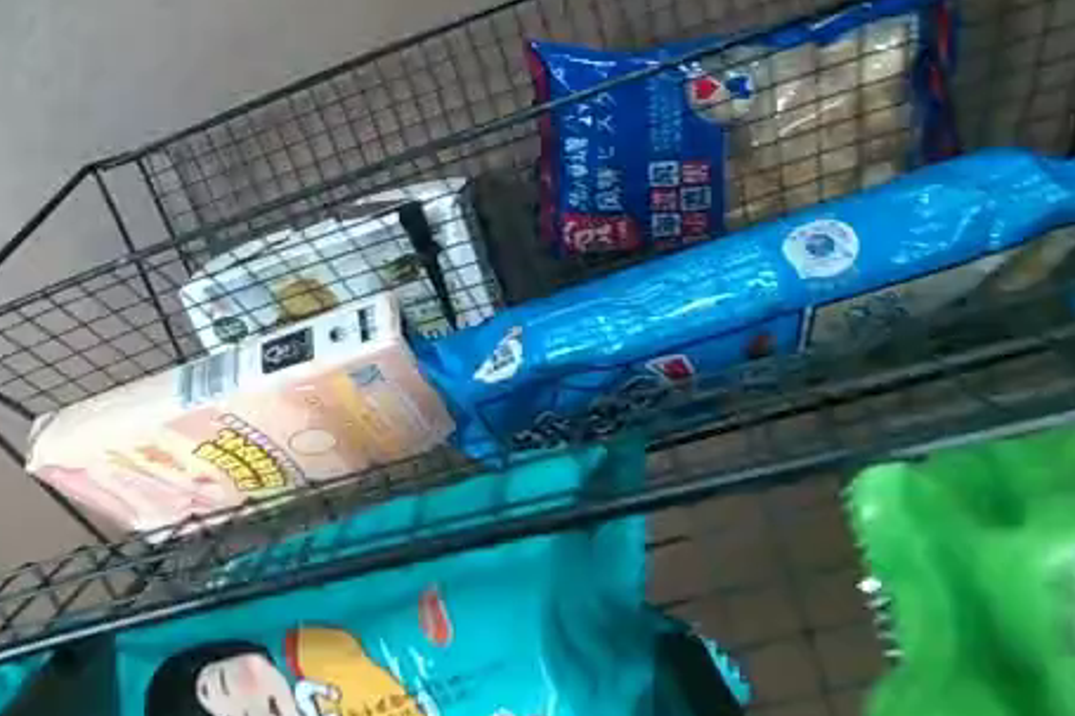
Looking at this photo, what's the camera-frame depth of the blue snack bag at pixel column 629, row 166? Maybe 431 mm.
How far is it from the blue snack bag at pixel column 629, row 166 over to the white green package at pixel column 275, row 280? Roughly 184 mm.
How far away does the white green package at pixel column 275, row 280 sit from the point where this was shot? Approximately 465 mm.
